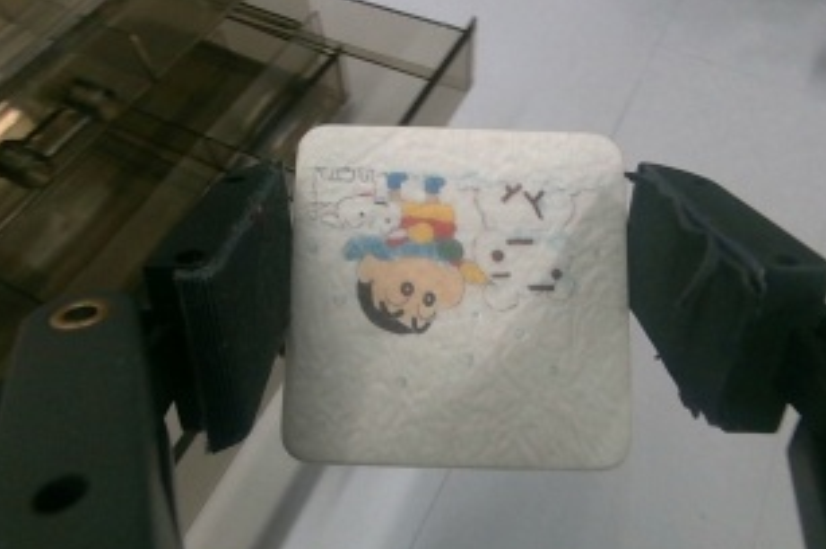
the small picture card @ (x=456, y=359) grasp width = 5.0 centimetres.
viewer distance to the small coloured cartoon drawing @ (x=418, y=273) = 8.8 centimetres.
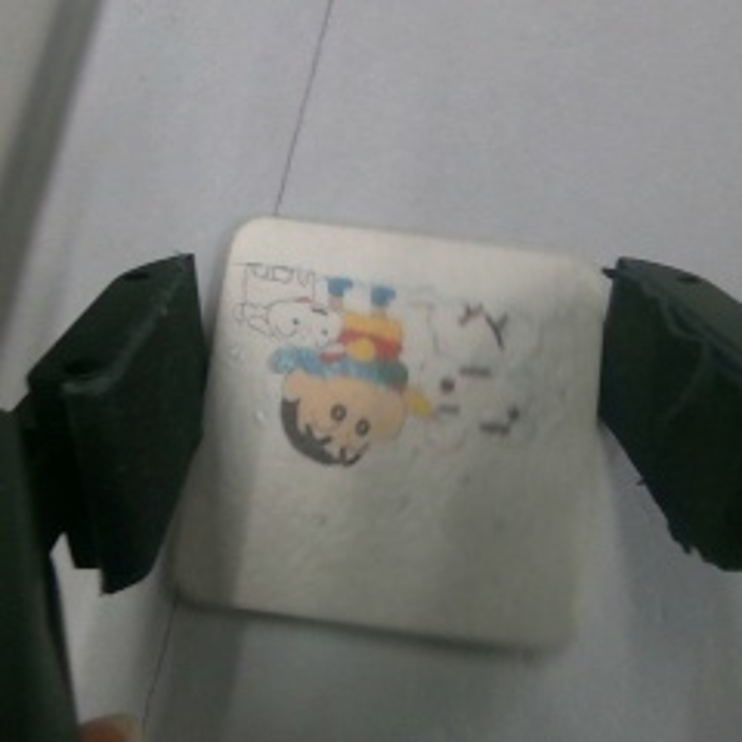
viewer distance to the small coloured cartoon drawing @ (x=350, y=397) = 8.7 centimetres.
